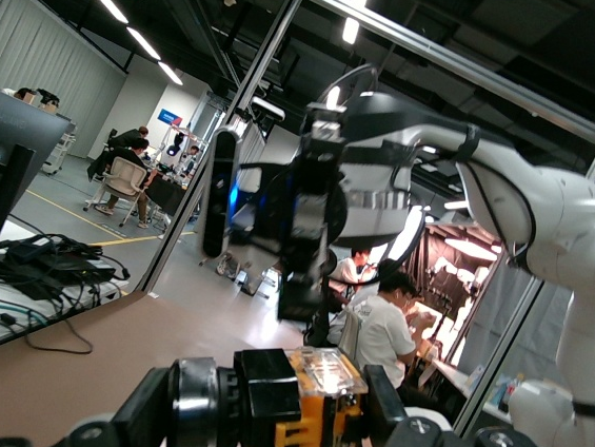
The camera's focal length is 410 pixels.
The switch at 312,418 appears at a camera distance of 0.134 meters.
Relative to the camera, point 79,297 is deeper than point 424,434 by 0.984 meters.
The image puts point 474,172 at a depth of 0.489 meters.
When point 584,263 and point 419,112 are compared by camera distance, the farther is point 584,263.
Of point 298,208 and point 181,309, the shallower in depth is point 298,208.
